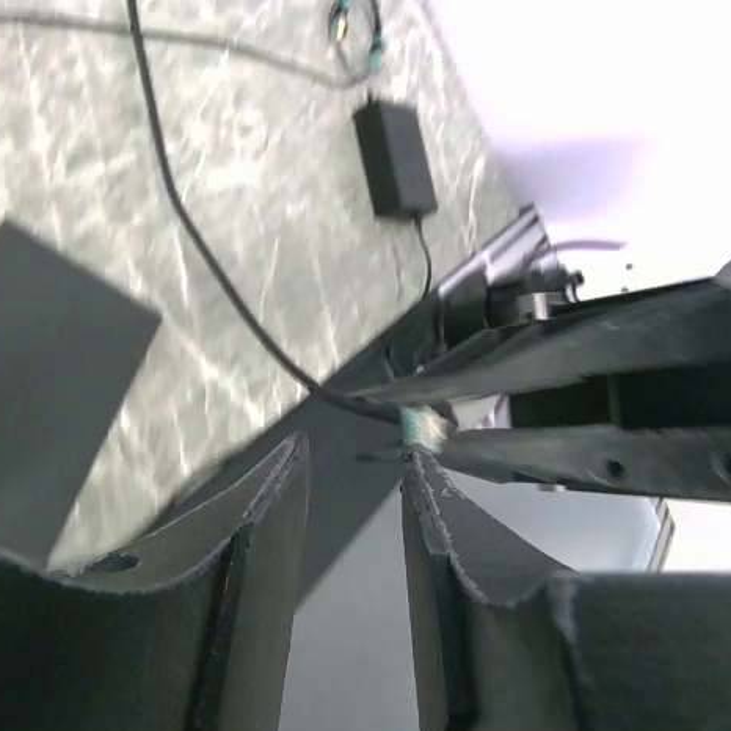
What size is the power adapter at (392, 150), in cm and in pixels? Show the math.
Real size ~ 10.8 cm
Edges: (381, 100), (408, 218)
Size in the image = sqrt((408 - 381)**2 + (218 - 100)**2) = 121 px
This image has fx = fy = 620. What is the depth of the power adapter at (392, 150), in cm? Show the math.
Depth = focal length * real size / size in the image = 620 * 10.8 / 121 = 55.3 cm
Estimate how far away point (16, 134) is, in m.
0.36
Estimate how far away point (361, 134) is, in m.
0.58
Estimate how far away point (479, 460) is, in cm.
19.4
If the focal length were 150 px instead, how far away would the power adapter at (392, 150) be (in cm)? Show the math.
Depth = focal length * real size / size in the image = 150 * 10.8 / 121 = 13.4 cm
